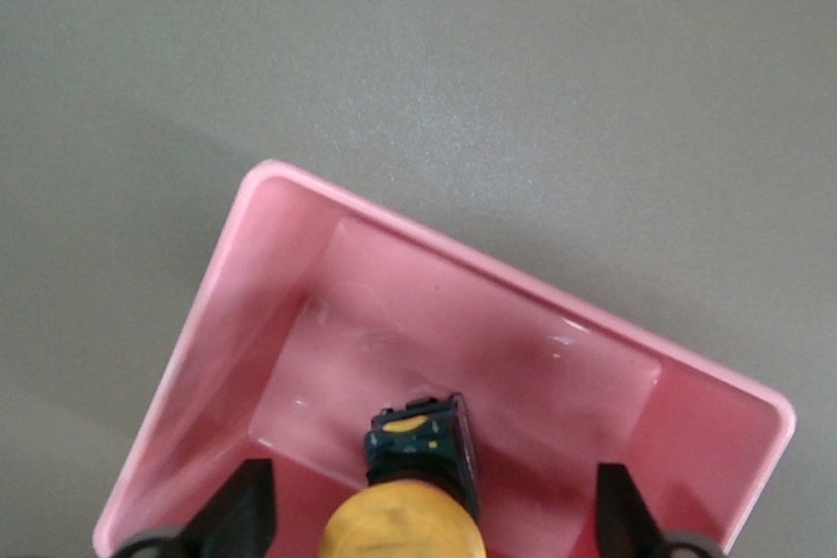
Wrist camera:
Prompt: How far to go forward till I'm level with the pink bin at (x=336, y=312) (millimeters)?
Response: 47mm.

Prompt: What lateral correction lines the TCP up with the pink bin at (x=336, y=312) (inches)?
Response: Left by 1.5in.

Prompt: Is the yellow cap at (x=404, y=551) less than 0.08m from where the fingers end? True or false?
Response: True.

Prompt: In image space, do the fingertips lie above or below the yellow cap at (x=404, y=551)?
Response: Above.

